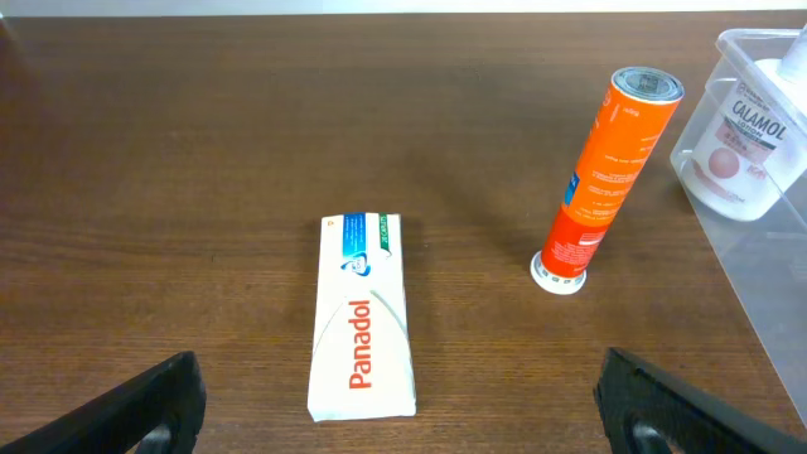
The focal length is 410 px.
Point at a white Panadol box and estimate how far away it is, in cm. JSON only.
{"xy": [362, 377], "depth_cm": 19.8}
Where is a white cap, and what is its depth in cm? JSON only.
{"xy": [561, 285], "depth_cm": 25.8}
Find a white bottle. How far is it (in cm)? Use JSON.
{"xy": [747, 165], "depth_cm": 26.4}
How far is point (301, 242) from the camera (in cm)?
29.0
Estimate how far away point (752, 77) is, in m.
0.25
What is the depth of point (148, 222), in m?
0.30
